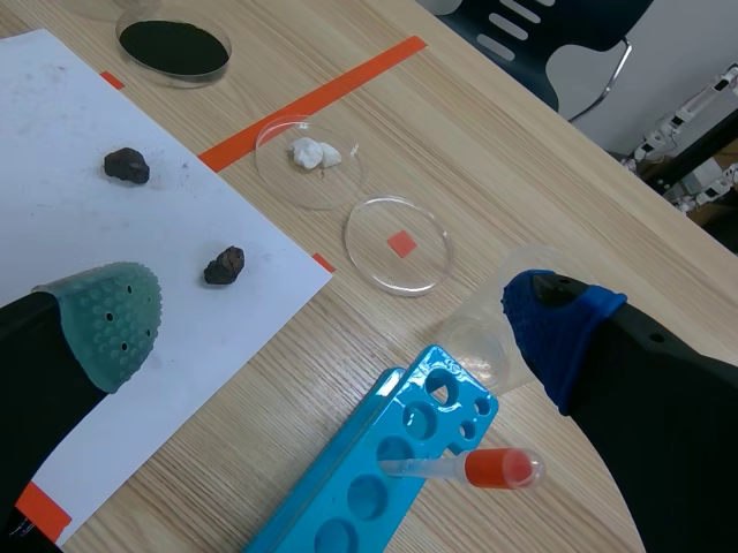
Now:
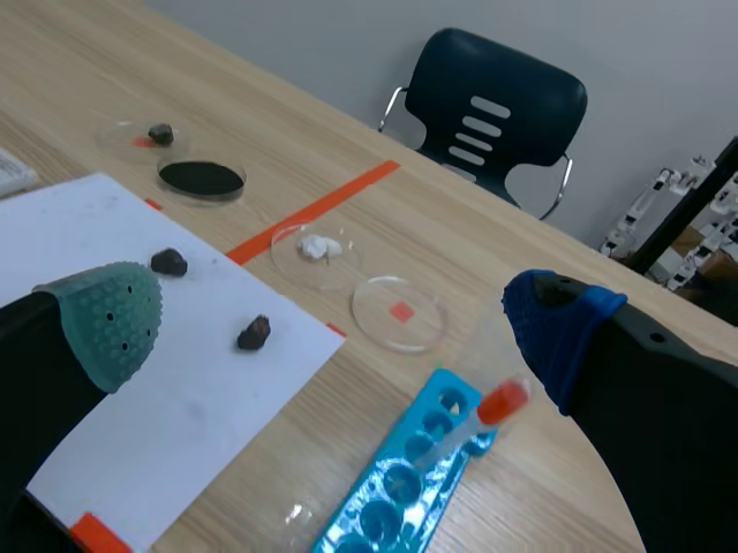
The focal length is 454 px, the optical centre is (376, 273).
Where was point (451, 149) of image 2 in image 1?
[491, 16]
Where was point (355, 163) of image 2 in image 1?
[371, 37]
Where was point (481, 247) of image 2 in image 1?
[506, 163]
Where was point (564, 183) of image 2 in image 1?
[615, 75]
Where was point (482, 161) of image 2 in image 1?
[525, 36]
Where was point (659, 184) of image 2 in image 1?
[722, 84]
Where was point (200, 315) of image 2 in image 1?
[162, 236]
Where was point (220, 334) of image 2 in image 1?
[186, 263]
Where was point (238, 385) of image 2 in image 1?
[202, 327]
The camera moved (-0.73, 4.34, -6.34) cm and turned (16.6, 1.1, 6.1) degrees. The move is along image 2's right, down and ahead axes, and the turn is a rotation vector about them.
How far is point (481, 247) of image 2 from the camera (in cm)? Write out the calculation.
Match in image 1: (506, 163)
Lens distortion: small
With the camera's turn undone = (506, 163) rotated by (-16.6, -1.1, -6.1) degrees = (488, 284)
Disparity in y = 284 - 247 = 37 px
Pixels from centre = 284 - 273 = 11 px
Depth = (focal length * move down - pixels from centre * move ahead) / disparity = (454 * 4.34 - 11 * (-6.34)) / 37 = (1970.36 - (-69.74)) / 37 = 2040.1 / 37 = 55.1 cm
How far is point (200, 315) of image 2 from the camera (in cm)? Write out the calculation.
Match in image 1: (162, 236)
Lens distortion: small
With the camera's turn undone = (162, 236) rotated by (-16.6, -1.1, -6.1) degrees = (150, 394)
Disparity in y = 394 - 315 = 79 px
Pixels from centre = 394 - 273 = 121 px
Depth = (focal length * move down - pixels from centre * move ahead) / disparity = (454 * 4.34 - 121 * (-6.34)) / 79 = (1970.36 - (-767.14)) / 79 = 2737.5 / 79 = 34.7 cm
